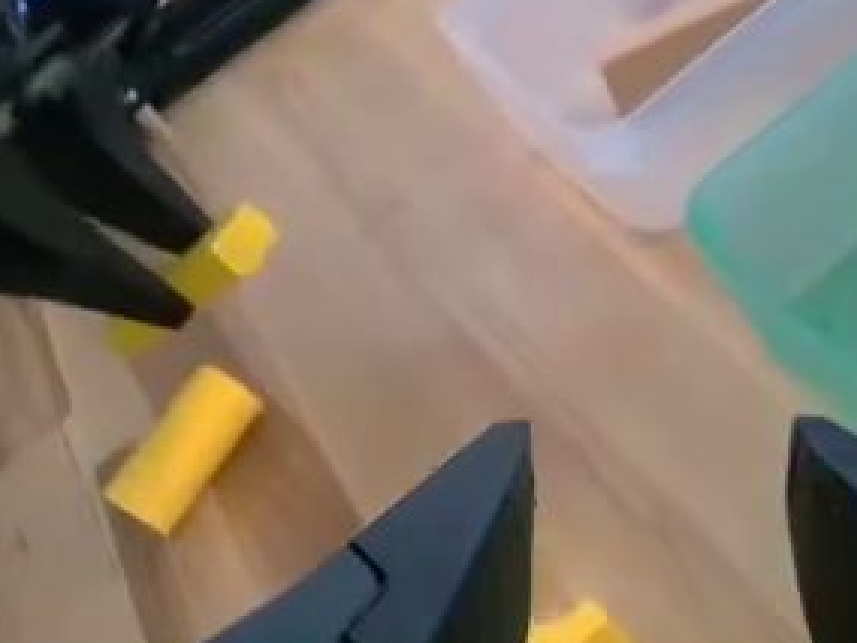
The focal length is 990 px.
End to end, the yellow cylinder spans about 6 centimeters.
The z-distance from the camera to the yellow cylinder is 37 centimeters.
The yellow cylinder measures 3 centimeters across.
